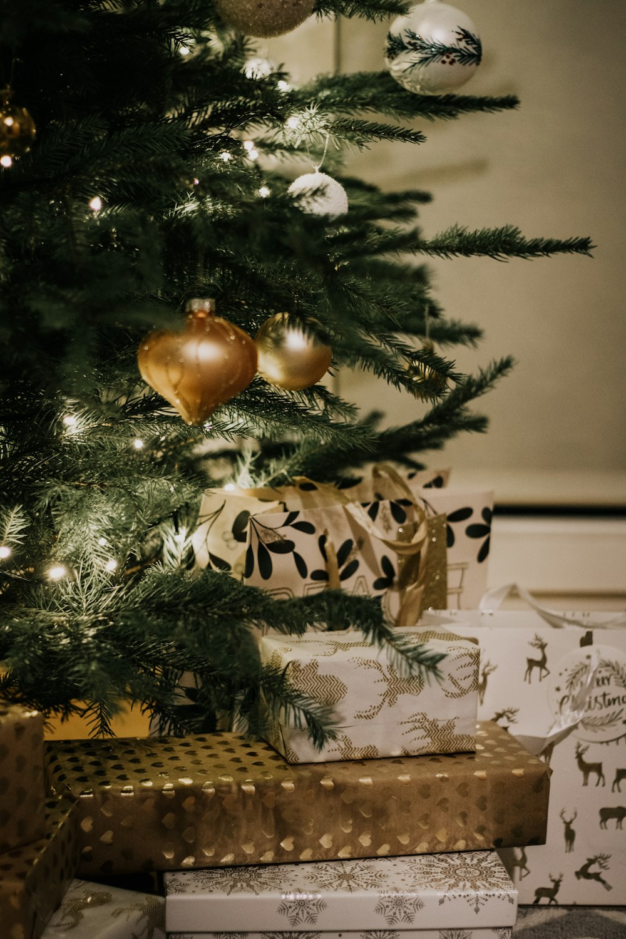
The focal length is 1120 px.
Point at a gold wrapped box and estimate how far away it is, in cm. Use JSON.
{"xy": [291, 804], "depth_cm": 85.4}
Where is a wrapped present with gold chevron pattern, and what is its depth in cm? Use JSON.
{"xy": [376, 696], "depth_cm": 89.0}
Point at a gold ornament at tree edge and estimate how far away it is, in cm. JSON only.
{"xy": [198, 362], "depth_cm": 75.1}
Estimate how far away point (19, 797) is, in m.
0.759
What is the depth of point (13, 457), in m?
0.831
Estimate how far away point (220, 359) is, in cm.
75.5
